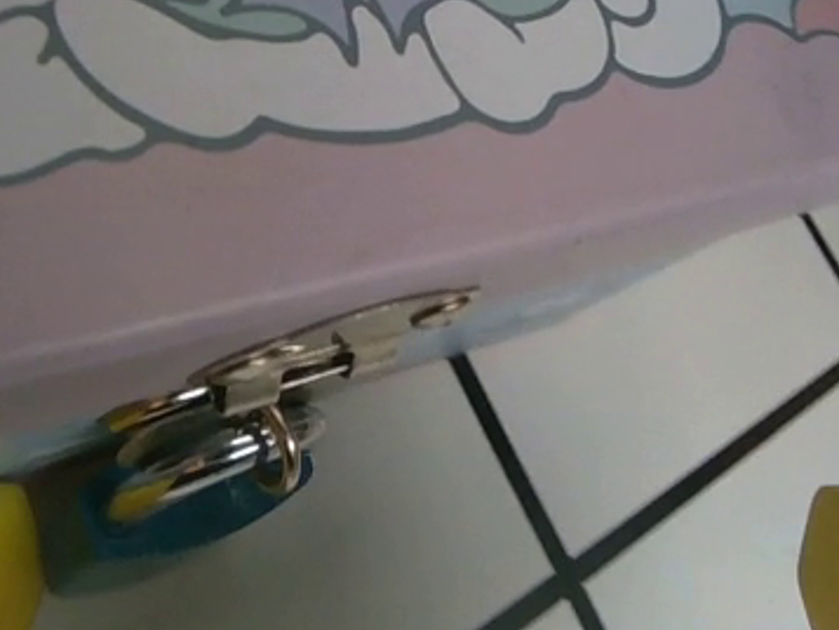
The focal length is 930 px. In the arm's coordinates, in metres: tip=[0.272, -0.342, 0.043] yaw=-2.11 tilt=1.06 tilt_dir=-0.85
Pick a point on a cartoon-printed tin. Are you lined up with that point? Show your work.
Cartoon-printed tin: pixel (365, 186)
Where the gripper would land if lowered straight down: (293, 570)
Gap right in the picture ≈ -0.027 m, after correcting for the viewing angle (in raw pixels, the point is right of the landing spot)
Gap up in the picture ≈ 0.012 m
Picture right, in the arm's axes = (cos(yaw), sin(yaw)) = (cos(-2.11), sin(-2.11)) = (-0.513, -0.858)
Picture up, in the arm's axes = (-sin(yaw), cos(yaw)) = (0.858, -0.513)
Move = gap right × picture right + gap up × picture up = -0.027 × (-0.513, -0.858) + 0.012 × (0.858, -0.513) = (0.024, 0.017) m
Goal = tip + move = (0.272, -0.342) + (0.024, 0.017) = (0.296, -0.325) m
Length of the move = √(0.024² + 0.017²) = 0.029 m
Lined up (within 0.02 m)? 0.029 ≥ 0.02, so no
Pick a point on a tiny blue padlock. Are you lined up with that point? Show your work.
Tiny blue padlock: pixel (179, 525)
Where the gripper would land if lowered straight down: (293, 570)
Gap right in the picture ≈ -0.018 m
Gap up in the picture ≈ 0.003 m
Picture right, in the arm's axes = (cos(yaw), sin(yaw)) = (cos(-2.11), sin(-2.11)) = (-0.513, -0.858)
Picture up, in the arm's axes = (-sin(yaw), cos(yaw)) = (0.858, -0.513)
Move = gap right × picture right + gap up × picture up = -0.018 × (-0.513, -0.858) + 0.003 × (0.858, -0.513) = (0.012, 0.014) m
Goal = tip + move = (0.272, -0.342) + (0.012, 0.014) = (0.284, -0.328) m
Length of the move = √(0.012² + 0.014²) = 0.018 m
Lined up (within 0.02 m)? 0.018 < 0.02, so yes
